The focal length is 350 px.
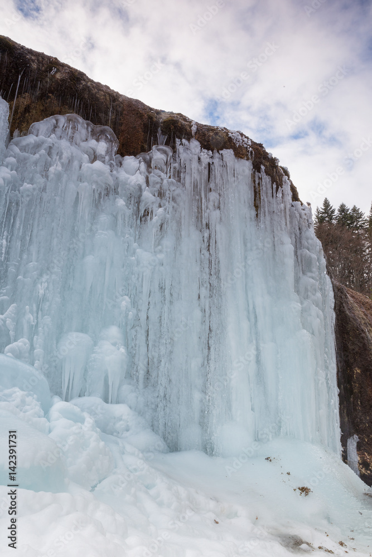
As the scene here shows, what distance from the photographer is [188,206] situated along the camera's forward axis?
621 centimetres

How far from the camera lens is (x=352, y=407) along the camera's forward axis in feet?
22.6

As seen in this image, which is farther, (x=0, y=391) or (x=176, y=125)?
(x=176, y=125)

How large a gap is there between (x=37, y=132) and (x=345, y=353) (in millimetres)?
6961

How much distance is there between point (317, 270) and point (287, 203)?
4.81 feet

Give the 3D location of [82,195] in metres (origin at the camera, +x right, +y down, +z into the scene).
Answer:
(-1.59, -1.28, 5.37)

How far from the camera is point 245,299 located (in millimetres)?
6199

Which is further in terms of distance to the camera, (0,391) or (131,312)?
(131,312)

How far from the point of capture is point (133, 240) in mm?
5746

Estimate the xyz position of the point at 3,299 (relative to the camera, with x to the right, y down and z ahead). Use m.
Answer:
(-2.38, 0.27, 4.54)

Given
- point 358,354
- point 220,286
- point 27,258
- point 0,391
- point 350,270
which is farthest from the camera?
point 350,270

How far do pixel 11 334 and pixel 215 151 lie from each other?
4.52 m

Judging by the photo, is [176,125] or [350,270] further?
[350,270]

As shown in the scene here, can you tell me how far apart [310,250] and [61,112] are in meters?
5.14

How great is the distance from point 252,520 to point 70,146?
537 centimetres

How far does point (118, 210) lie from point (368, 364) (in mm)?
5806

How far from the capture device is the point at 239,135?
647 cm

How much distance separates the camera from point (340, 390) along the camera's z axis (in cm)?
702

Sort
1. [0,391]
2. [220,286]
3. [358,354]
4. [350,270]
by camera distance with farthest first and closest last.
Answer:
[350,270], [358,354], [220,286], [0,391]

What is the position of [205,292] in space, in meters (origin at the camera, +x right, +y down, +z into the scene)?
(0.34, 0.25, 6.05)

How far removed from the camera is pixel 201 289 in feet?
19.8

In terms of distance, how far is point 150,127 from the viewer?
19.7 feet

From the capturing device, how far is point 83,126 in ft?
18.1
